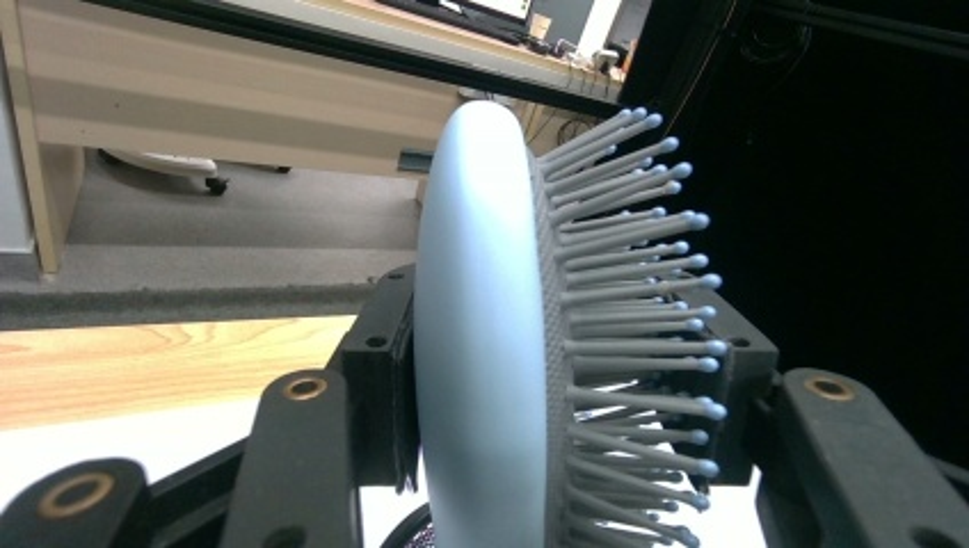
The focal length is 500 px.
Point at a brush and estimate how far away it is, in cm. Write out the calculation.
Location: (574, 478)
Opposite edges: (414, 325), (702, 325)
Size in pixels = 702 - 414 = 288 px
Real size ~ 4.8 cm
Depth = focal length * real size / size in pixels = 500 * 4.8 / 288 = 8.3 cm
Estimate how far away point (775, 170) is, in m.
1.247
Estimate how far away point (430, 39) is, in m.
1.188
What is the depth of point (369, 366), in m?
0.080
